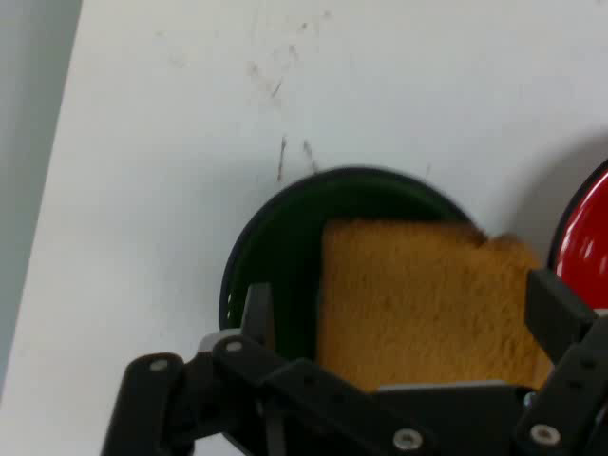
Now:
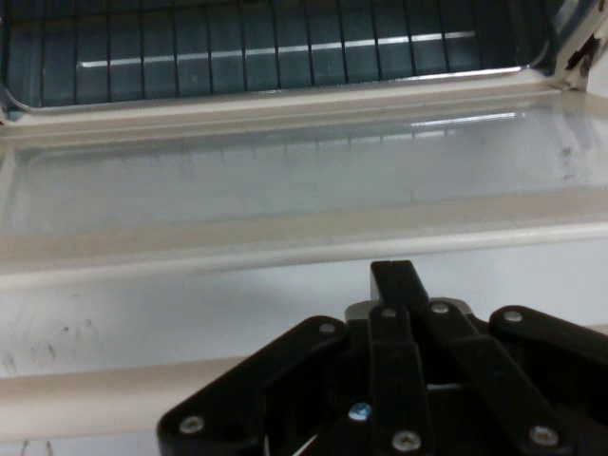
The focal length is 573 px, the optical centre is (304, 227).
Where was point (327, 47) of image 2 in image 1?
out of view
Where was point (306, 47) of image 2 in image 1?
out of view
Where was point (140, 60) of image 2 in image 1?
out of view
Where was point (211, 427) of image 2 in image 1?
on the gripper
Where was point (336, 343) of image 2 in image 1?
moved
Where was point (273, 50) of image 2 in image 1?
out of view
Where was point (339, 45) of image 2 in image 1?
out of view
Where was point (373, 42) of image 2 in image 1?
out of view
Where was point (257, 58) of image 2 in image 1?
out of view
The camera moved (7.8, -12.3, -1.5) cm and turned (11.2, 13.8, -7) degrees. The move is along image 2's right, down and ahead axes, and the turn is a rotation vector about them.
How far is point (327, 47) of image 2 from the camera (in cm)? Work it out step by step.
Same point in image 1: out of view, so can't triangulate
Depth ≈ 44.2 cm
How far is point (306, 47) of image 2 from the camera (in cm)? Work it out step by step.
Same point in image 1: out of view, so can't triangulate
Depth ≈ 44.1 cm
